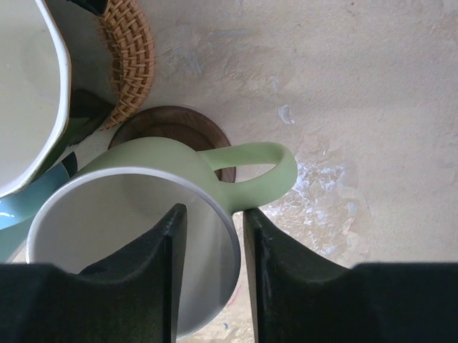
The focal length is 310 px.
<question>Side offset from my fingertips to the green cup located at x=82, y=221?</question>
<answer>Probably 6.3 cm to the left.</answer>
